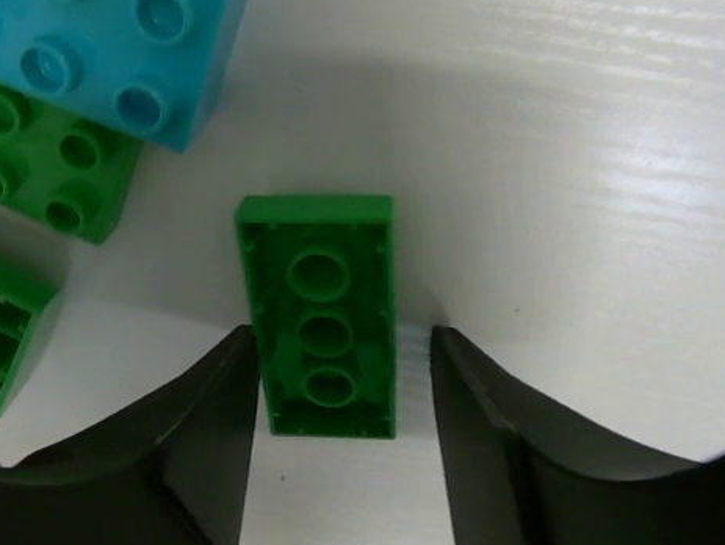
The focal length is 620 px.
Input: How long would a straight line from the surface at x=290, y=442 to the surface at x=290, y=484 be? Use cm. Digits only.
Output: 1.9
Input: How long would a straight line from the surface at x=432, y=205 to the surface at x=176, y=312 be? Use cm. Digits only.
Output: 6.9
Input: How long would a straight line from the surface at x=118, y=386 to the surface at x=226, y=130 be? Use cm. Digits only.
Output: 8.4
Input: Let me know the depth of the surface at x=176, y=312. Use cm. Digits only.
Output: 15.1
